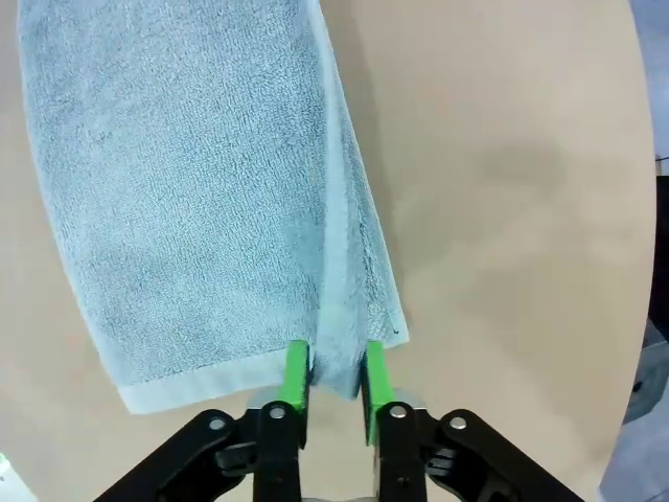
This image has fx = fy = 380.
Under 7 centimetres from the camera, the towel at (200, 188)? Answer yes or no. No
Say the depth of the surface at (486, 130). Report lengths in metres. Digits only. 0.152
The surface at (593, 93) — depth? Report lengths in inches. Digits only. 5.6
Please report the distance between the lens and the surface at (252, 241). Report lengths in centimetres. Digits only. 16.9
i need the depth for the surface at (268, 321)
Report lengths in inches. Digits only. 7.1
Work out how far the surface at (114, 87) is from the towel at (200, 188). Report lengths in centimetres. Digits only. 7.1
